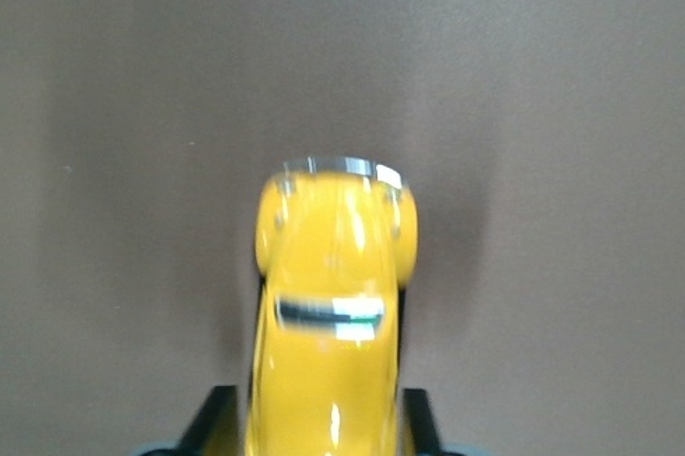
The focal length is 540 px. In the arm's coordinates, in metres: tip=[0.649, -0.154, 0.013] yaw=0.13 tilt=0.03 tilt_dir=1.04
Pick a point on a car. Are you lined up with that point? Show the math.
Car: pixel (337, 217)
Spot straight below the gripper: (322, 417)
Gap right in the picture: about 0.006 m
Gap up in the picture: about 0.063 m
Picture right, in the arm's axes = (cos(yaw), sin(yaw)) = (cos(0.13), sin(0.13)) = (0.992, 0.130)
Picture up, in the arm's axes = (-sin(yaw), cos(yaw)) = (-0.130, 0.992)
Move = gap right * picture right + gap up * picture up = 0.006 * (0.992, 0.130) + 0.063 * (-0.130, 0.992) = (-0.002, 0.063) m
Goal = tip + move = (0.649, -0.154) + (-0.002, 0.063) = (0.647, -0.091) m
Distance to move = sqrt((-0.002)^2 + 0.063^2) = 0.063 m
Lined up (within 0.02 m)? 0.063 >= 0.02, so no
